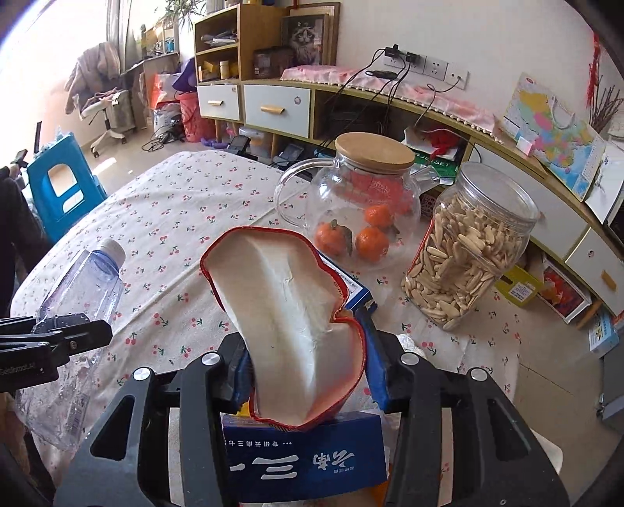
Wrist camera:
Prompt: For a two-finger grasp, how wide is the crushed red paper noodle cup? Report lengths in inches. Reply in plain English.
Response: 1.9 inches

Prompt: How far does the crushed red paper noodle cup lie from the point of view of this shot? Report lengths in inches. Reply in plain English.
Response: 3.8 inches from the camera.

Prompt: Which is closest to the camera between the blue carton and the cluttered sideboard? Reply in plain English.
Response: The blue carton is closer to the camera.

